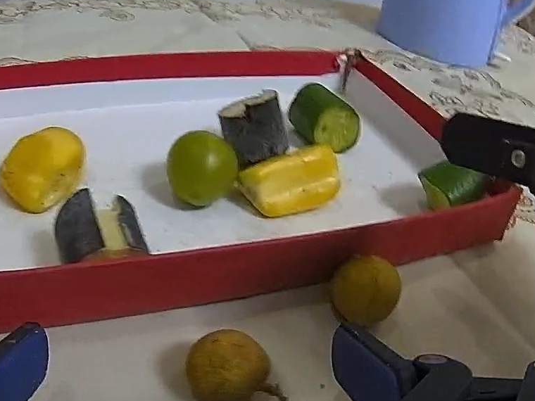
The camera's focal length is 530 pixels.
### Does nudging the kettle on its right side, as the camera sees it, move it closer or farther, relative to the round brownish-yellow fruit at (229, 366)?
closer

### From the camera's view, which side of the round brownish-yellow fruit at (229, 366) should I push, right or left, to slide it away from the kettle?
right

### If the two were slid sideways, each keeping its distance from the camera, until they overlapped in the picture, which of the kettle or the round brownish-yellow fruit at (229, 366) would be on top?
the round brownish-yellow fruit

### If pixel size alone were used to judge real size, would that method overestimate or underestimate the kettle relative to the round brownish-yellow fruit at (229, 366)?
underestimate

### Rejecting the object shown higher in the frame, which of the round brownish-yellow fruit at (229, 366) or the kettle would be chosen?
the round brownish-yellow fruit

